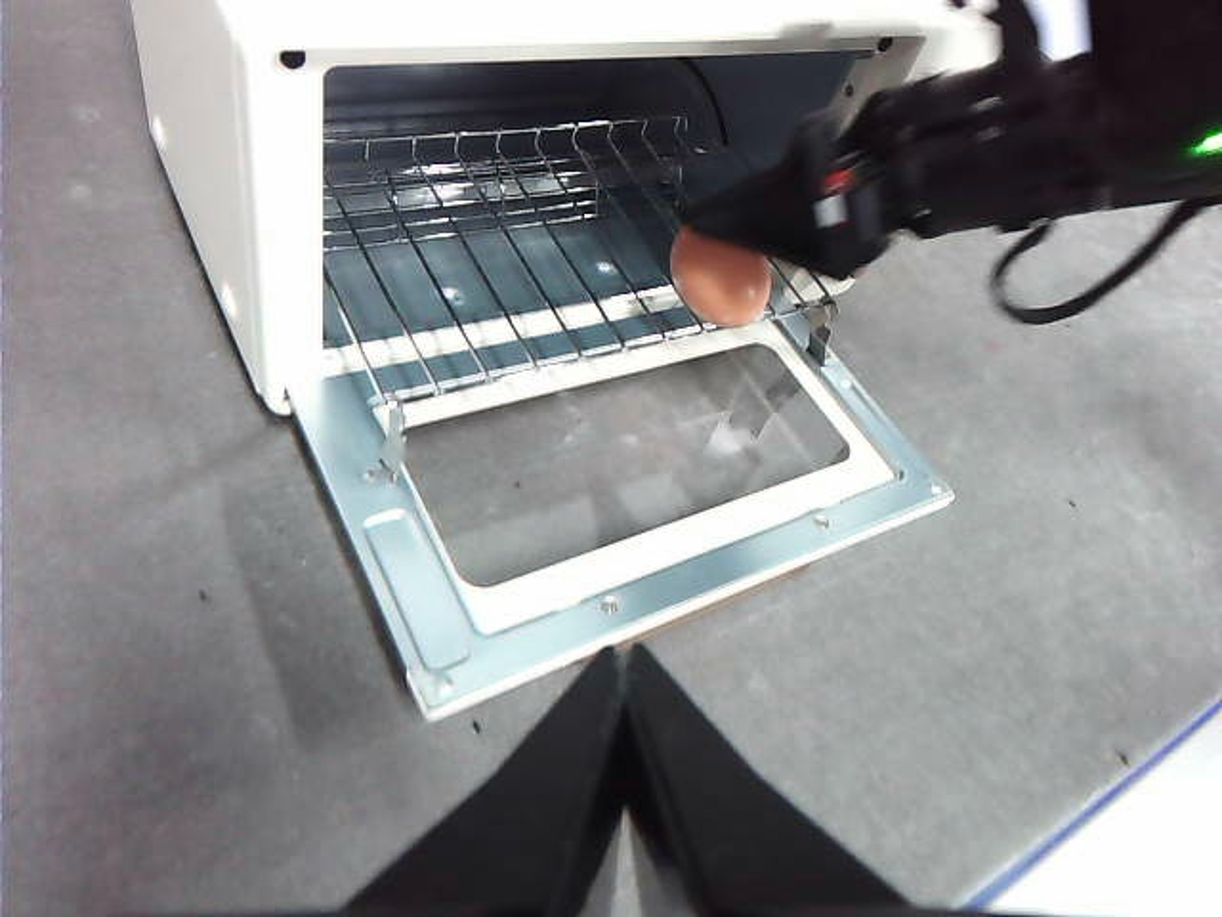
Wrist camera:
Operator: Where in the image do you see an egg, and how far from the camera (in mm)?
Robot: (720, 277), 419 millimetres
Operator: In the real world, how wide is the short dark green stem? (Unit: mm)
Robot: I don't see any short dark green stem in this image.
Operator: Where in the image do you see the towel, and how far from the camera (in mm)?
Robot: I don't see the towel anywhere in the frame.
